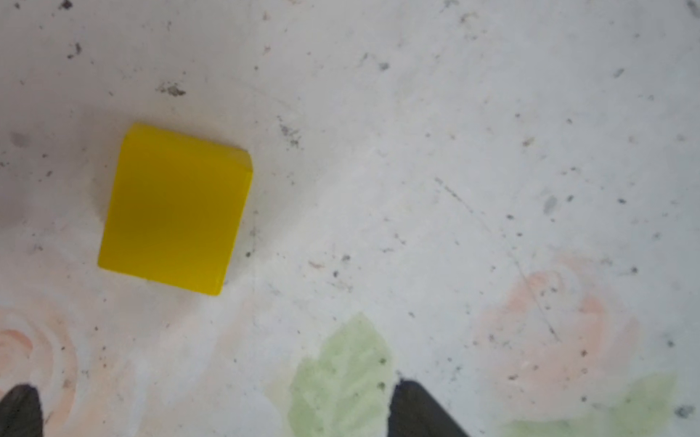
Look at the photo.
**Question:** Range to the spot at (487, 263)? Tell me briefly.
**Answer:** Looks like 5.9 in.

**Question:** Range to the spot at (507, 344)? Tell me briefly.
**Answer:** Looks like 6.3 in.

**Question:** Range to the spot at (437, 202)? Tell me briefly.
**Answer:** Looks like 5.4 in.

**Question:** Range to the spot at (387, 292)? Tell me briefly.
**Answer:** Looks like 5.7 in.

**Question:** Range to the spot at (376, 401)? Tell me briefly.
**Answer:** Looks like 6.2 in.

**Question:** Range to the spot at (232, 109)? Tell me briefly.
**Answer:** Looks like 4.5 in.

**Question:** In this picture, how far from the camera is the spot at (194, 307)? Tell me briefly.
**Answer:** The camera is 5.2 in from the spot at (194, 307).

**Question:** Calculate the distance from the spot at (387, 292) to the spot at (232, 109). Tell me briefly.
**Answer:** Roughly 2.5 in.

